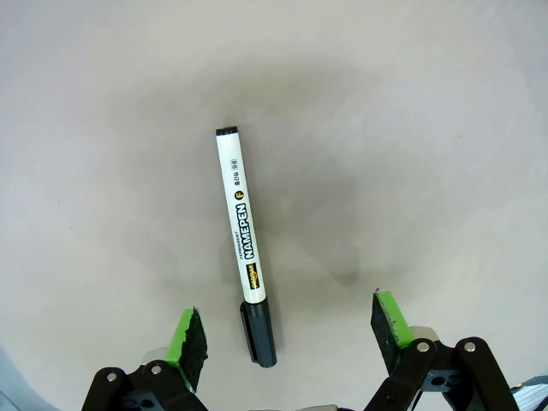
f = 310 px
**Question:** How far off is the marker at pixel (240, 230) from whoever took this picture in centimetres?
**Answer:** 14.4 centimeters

**Question:** What's the depth of point (107, 92) in this frame in centimetres?
**Answer:** 13.2 centimeters

**Question:** depth check: point (117, 104) vs point (479, 388), which is farther
**Answer:** point (117, 104)

**Question:** Tell me the distance from the viewpoint to point (326, 180). Give it in centimetres.
**Answer:** 14.2 centimeters

**Question:** From the camera, how far is point (99, 264) in centimetres?
**Answer:** 16.6 centimeters

**Question:** From the camera's point of view, is point (466, 14) more than 7.3 centimeters away? Write 1 for yes and 0 for no.
**Answer:** 1

